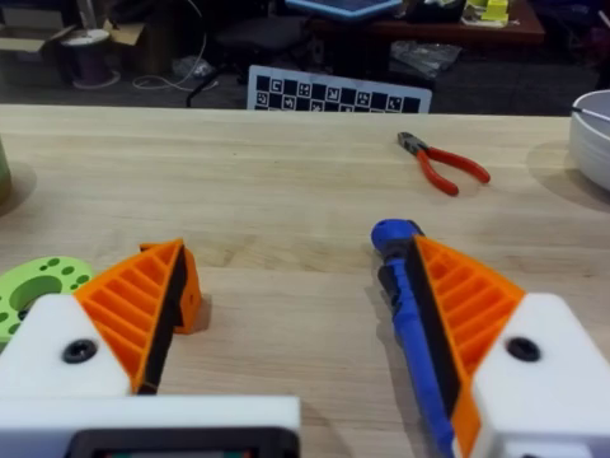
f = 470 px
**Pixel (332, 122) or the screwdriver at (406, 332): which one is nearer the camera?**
The screwdriver at (406, 332).

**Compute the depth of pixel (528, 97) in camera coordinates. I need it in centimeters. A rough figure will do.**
Maybe 287 centimeters.

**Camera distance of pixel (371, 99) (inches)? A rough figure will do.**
Depth: 60 inches.

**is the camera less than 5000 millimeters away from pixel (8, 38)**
yes

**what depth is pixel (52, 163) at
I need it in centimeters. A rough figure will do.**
54 centimeters or so.

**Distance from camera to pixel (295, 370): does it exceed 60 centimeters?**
no

